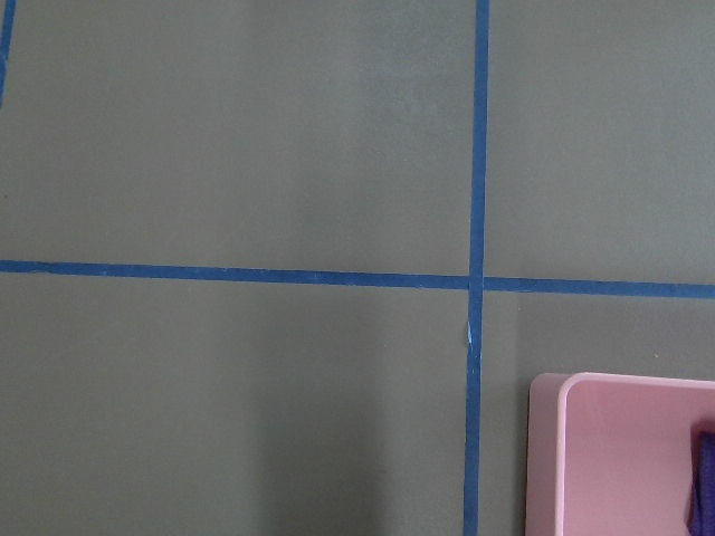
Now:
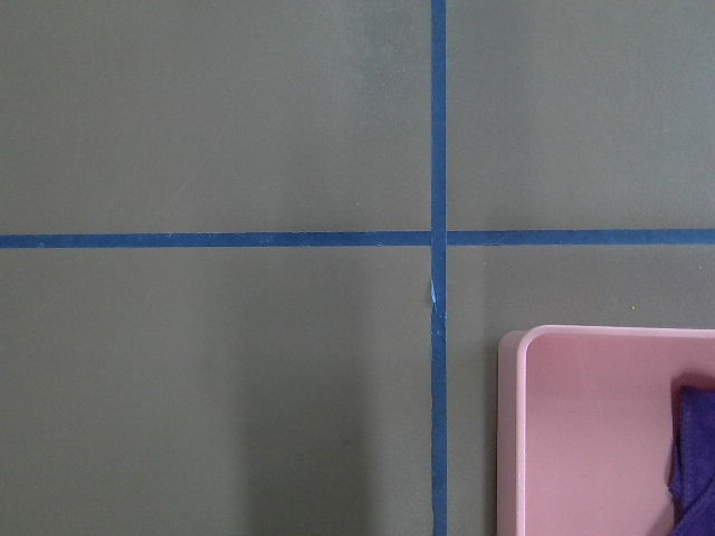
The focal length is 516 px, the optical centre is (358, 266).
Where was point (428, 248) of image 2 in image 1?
[466, 292]
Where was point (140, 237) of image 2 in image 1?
[197, 270]
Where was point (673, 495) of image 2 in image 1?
[692, 534]
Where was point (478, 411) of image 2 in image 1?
[509, 448]
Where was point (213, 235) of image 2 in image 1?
[266, 271]
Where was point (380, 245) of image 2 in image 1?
[421, 287]
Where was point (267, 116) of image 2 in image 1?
[320, 164]
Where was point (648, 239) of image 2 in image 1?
[671, 292]
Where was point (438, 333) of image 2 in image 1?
[473, 372]
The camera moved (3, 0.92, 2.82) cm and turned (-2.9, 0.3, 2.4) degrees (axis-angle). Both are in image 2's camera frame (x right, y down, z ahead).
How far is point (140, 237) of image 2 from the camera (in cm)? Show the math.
Match in image 1: (197, 270)
Lens distortion: small
Without the rotation = (197, 270) rotated by (2.9, -0.3, -2.4) degrees = (194, 251)
Shift in x = 194 - 140 = 54 px
Pixels from centre = 194 - 358 = -164 px
Depth = (focal length · move right - pixels from centre · move ahead) / shift = (516 · 3 - (-164) · 2.82) / 54 = (1548 - (-462.48)) / 54 = 2010.48 / 54 = 37.2 cm
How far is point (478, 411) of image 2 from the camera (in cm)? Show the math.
Match in image 1: (509, 448)
Lens distortion: small
Without the rotation = (509, 448) rotated by (2.9, -0.3, -2.4) degrees = (510, 413)
Shift in x = 510 - 478 = 32 px
Pixels from centre = 510 - 358 = 152 px
Depth = (focal length · move right - pixels from centre · move ahead) / shift = (516 · 3 - 152 · 2.82) / 32 = (1548 - 428.64) / 32 = 1119.36 / 32 = 35.0 cm
